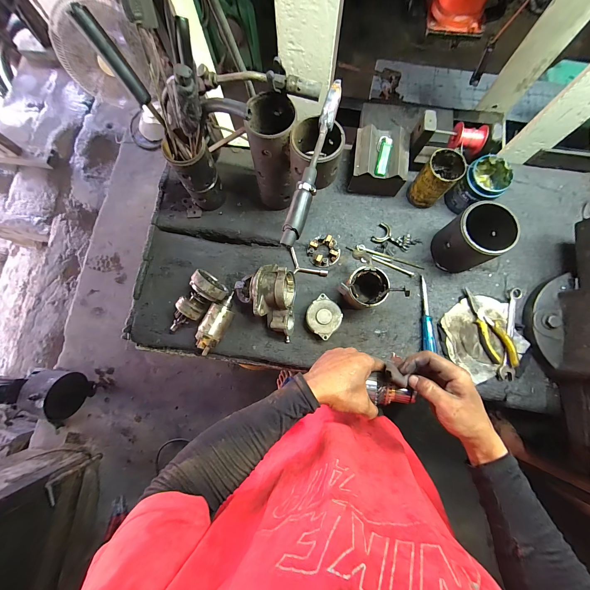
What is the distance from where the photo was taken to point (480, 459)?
33.3 centimetres

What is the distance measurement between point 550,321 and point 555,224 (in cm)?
26.2

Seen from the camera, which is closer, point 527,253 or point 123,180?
point 527,253

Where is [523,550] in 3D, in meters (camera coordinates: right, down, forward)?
(0.257, 0.287, 0.290)

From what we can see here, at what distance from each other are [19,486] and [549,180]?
2023 mm

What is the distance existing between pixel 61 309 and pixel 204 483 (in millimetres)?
2094

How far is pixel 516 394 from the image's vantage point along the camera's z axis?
554 mm

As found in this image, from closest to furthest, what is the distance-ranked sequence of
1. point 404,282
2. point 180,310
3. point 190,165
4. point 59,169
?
point 190,165 < point 180,310 < point 404,282 < point 59,169

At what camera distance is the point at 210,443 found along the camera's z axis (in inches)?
12.99

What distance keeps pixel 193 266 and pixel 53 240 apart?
6.496ft

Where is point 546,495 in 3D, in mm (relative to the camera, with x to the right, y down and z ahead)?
(1510, 1199, 1550)

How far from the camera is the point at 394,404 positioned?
1.28 metres

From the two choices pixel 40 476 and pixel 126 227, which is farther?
pixel 126 227

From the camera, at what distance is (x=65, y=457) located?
123.0cm

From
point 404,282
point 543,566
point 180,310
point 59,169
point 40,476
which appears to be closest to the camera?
point 543,566

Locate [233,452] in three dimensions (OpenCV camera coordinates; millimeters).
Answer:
(-77, 197, 324)

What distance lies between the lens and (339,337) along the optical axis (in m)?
0.60

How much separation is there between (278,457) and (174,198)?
628mm

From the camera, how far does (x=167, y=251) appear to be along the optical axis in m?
0.63

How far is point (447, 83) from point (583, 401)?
4.573 feet

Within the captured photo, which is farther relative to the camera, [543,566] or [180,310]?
[180,310]

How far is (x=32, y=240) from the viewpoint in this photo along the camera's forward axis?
2.02 metres

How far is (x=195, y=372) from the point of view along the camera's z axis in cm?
142.5
